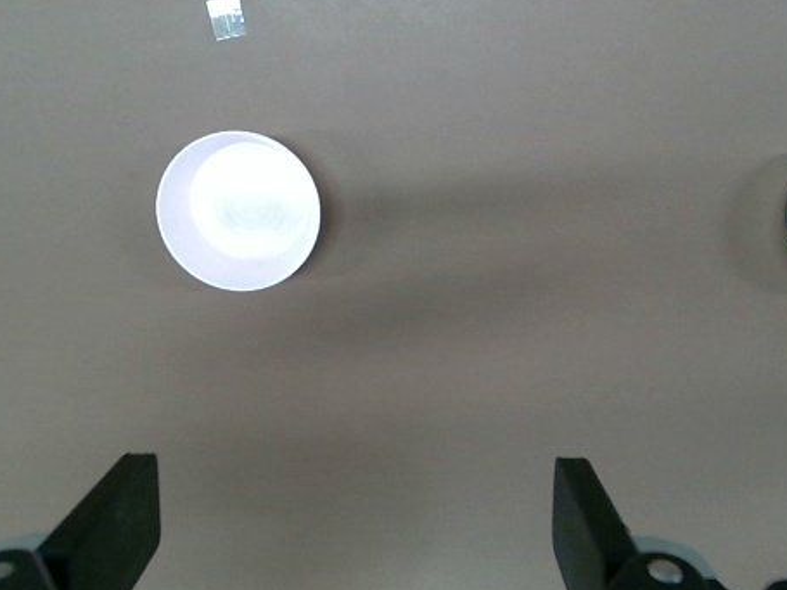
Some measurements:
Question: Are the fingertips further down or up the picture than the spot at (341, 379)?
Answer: down

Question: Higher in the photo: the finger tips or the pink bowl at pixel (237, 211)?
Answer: the pink bowl at pixel (237, 211)

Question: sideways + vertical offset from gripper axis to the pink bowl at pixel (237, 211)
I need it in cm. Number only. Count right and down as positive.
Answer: [-11.9, -3.4]

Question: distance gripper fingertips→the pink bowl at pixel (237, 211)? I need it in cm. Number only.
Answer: 38.6

